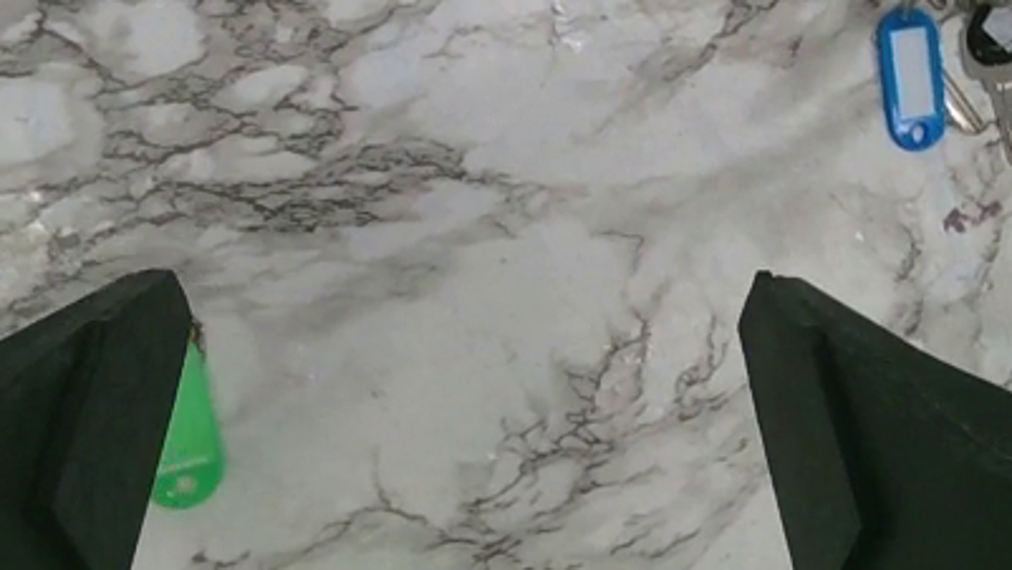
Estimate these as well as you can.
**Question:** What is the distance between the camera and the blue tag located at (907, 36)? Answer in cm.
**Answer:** About 33.6 centimeters

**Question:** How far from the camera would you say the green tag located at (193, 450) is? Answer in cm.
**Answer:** About 27.0 centimeters

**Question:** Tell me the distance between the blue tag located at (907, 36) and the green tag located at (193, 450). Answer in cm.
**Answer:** About 26.2 centimeters

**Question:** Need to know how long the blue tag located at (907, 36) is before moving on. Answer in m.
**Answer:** About 0.049 meters

